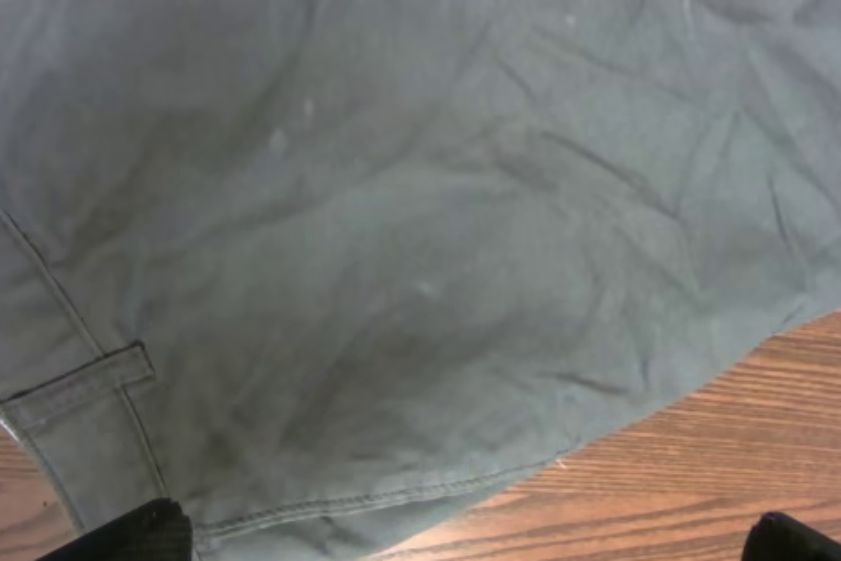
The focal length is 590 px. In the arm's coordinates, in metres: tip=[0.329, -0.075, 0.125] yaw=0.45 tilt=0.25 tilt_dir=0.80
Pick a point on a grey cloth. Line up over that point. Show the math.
Grey cloth: pixel (331, 246)
Going straight down, the gripper lands at: (385, 287)
Offset right in the image ≈ -0.019 m
Offset up in the image ≈ 0.016 m
Image right, in the arm's axes = (cos(yaw), sin(yaw)) = (cos(0.45), sin(0.45)) = (0.900, 0.435)
Image up, in the arm's axes = (-sin(yaw), cos(yaw)) = (-0.435, 0.900)
Move = offset right × image right + offset up × image up = -0.019 × (0.900, 0.435) + 0.016 × (-0.435, 0.900) = (-0.024, 0.006) m
New position = tip + move = (0.329, -0.075) + (-0.024, 0.006) = (0.305, -0.069) m
Length of the move = √((-0.024)² + 0.006²) = 0.025 m
Lined up before moving (within 0.02 m)? 0.025 ≥ 0.02, so no
